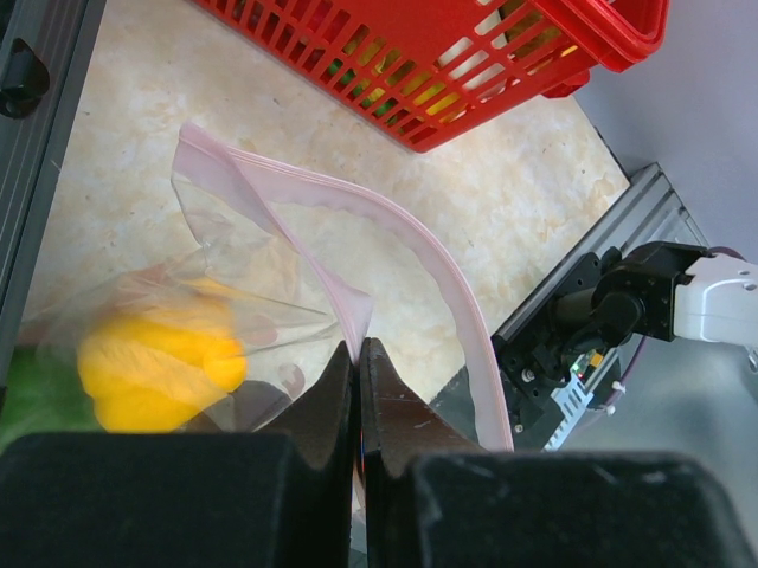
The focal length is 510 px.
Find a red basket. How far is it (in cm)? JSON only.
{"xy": [428, 64], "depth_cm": 38.3}
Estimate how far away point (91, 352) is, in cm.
26.2
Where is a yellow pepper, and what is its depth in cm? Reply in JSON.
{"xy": [162, 363], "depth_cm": 27.1}
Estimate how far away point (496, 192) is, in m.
0.56
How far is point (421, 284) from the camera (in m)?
0.49
